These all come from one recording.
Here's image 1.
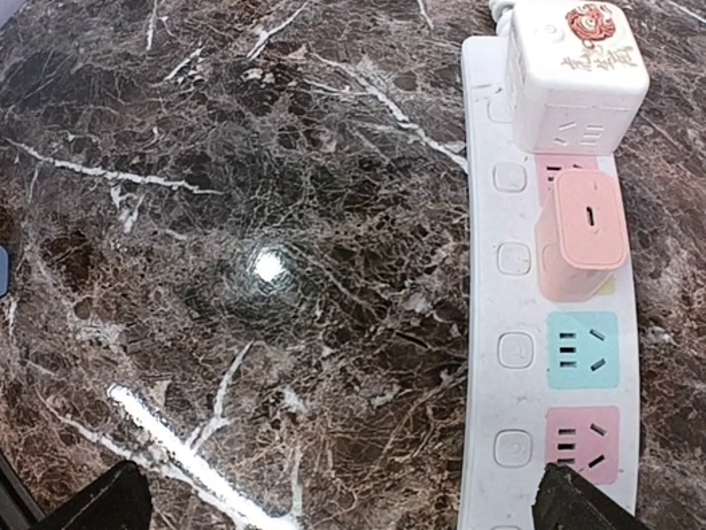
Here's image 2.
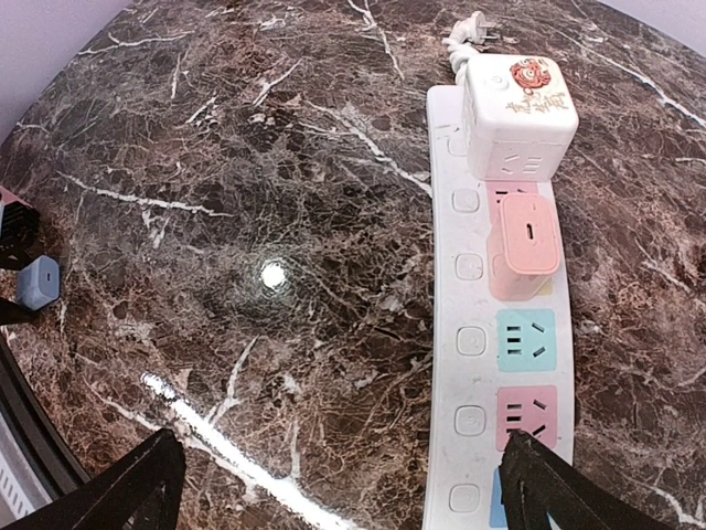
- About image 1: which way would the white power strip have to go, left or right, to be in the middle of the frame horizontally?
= left
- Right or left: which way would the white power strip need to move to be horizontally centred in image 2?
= left
